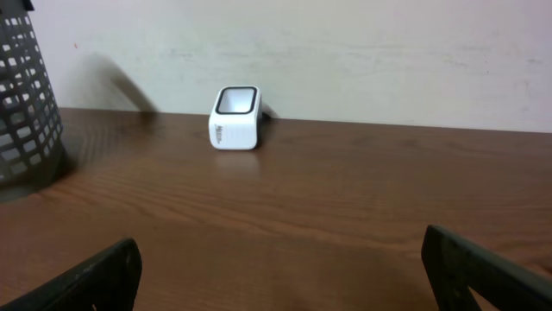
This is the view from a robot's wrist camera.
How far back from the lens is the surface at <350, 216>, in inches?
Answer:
Approx. 14.1 inches.
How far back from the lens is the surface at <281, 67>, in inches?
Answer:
Approx. 23.1 inches.
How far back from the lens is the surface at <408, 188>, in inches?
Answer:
Approx. 15.8 inches.
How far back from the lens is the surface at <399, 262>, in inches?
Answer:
Approx. 11.6 inches.
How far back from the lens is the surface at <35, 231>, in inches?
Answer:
Approx. 14.2 inches.
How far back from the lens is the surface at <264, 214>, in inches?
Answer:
Approx. 14.5 inches.
